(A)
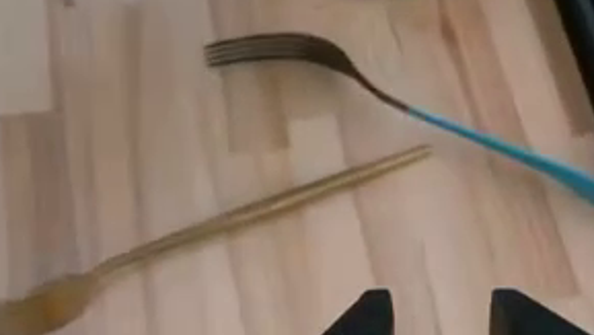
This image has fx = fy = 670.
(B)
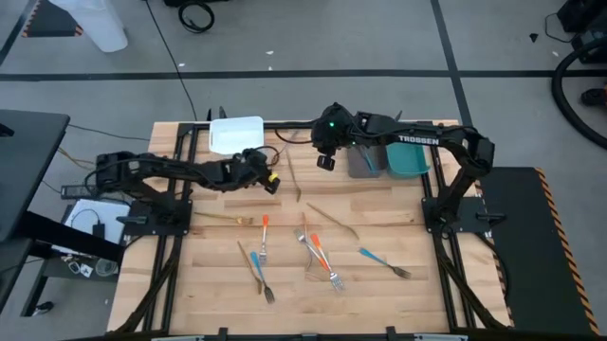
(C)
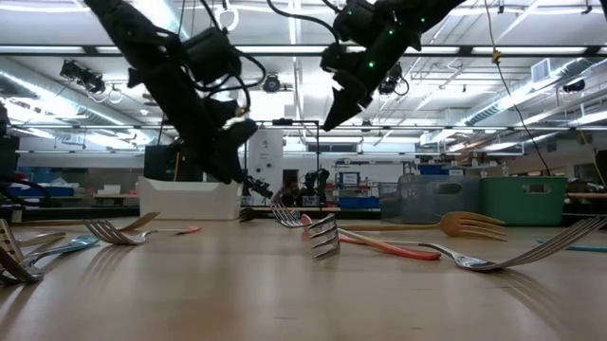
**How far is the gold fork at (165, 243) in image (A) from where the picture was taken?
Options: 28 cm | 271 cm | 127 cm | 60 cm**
28 cm

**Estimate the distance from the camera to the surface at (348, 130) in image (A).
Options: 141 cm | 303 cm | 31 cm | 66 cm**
31 cm

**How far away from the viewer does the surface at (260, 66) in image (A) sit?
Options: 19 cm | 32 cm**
32 cm

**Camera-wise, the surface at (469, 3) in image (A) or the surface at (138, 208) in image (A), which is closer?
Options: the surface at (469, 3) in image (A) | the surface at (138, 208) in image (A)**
the surface at (138, 208) in image (A)

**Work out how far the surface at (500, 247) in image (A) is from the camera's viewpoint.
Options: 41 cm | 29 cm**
29 cm

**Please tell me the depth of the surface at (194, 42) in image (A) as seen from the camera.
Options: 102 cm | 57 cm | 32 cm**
32 cm

